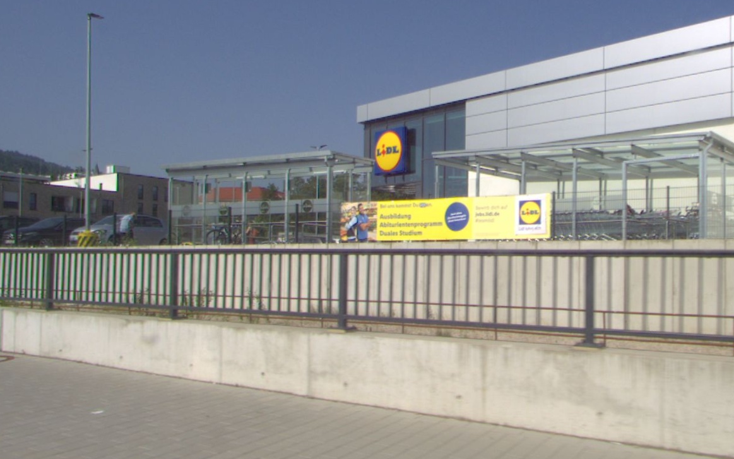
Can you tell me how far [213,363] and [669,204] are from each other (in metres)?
16.7

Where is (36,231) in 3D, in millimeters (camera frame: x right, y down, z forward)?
(-12929, 93, 26883)

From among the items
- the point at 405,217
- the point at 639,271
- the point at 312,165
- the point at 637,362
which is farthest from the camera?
the point at 312,165

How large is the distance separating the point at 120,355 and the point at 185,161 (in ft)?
45.4

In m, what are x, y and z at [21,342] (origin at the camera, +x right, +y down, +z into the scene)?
(-4.54, 1.46, 9.02)

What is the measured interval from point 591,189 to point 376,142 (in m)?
11.2

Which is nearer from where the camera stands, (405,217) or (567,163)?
(405,217)

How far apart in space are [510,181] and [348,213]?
29.9 feet

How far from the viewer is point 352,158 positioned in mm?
18785

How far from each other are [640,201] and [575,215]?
5192 mm

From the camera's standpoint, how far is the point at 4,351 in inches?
354

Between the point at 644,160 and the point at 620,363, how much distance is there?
1018cm

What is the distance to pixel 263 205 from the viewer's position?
61.8 feet

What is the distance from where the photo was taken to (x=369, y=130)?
30252 millimetres

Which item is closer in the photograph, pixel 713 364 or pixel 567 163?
pixel 713 364

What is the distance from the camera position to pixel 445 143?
1042 inches

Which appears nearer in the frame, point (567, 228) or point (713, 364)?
point (713, 364)

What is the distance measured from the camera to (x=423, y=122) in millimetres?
27330

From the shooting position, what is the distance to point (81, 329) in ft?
27.1

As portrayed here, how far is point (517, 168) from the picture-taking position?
20.0 m

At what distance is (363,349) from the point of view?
18.8 feet

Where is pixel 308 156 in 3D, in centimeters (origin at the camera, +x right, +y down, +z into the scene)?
(-163, -202, 1850)

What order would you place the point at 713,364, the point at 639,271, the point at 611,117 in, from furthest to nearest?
the point at 611,117
the point at 639,271
the point at 713,364
